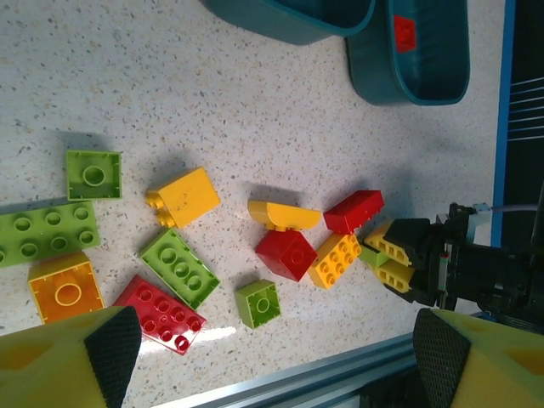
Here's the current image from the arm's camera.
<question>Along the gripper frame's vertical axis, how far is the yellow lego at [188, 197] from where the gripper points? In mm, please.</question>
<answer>down 32 mm</answer>
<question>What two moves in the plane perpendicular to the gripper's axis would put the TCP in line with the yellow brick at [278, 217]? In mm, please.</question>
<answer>right 1 mm; down 68 mm</answer>
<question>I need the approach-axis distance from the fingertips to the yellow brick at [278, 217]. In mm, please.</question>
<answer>roughly 182 mm</answer>
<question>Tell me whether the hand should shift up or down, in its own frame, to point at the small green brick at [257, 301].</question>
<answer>down</answer>
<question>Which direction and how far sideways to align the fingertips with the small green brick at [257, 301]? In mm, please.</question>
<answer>left 16 mm</answer>
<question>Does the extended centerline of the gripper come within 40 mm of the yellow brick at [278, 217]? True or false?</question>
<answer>false</answer>
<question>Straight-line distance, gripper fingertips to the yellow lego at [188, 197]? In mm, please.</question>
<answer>roughly 162 mm</answer>
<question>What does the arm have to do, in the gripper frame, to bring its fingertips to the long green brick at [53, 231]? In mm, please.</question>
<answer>left 143 mm; down 38 mm; forward 108 mm</answer>
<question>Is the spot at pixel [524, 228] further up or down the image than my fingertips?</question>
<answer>up</answer>
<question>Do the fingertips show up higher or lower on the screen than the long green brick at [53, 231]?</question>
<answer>lower</answer>
